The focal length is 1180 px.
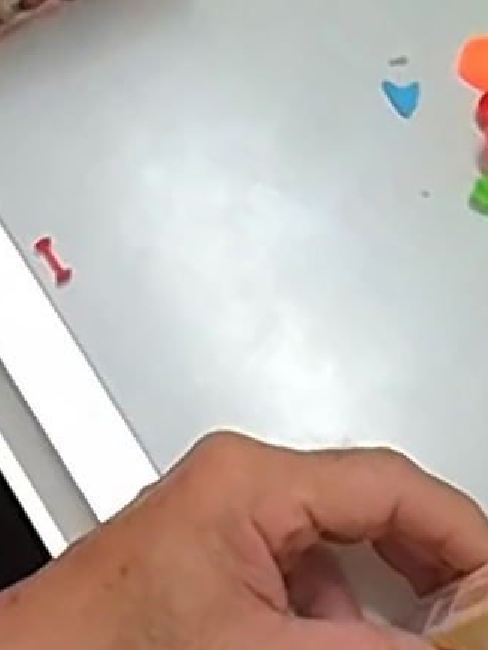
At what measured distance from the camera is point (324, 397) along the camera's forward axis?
0.403m

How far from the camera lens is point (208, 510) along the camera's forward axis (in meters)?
0.308

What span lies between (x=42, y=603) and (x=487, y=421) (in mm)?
164

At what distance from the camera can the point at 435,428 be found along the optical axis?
0.400 meters

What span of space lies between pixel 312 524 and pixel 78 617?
0.067m

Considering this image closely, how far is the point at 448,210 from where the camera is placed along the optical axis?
0.421m

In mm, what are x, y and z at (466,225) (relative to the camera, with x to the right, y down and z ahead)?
(78, -35, 420)

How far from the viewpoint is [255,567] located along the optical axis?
0.311m

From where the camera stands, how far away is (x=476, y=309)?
1.348ft

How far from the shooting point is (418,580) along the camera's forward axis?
35.3 centimetres

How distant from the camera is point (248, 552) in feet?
1.011

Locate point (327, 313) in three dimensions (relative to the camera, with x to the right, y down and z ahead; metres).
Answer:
(0.029, -0.004, 0.411)

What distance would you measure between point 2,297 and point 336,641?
9.86 inches

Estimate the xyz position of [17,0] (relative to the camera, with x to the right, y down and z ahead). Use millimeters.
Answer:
(-79, -113, 415)

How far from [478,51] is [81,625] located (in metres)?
0.251

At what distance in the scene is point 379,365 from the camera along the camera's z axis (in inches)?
16.00
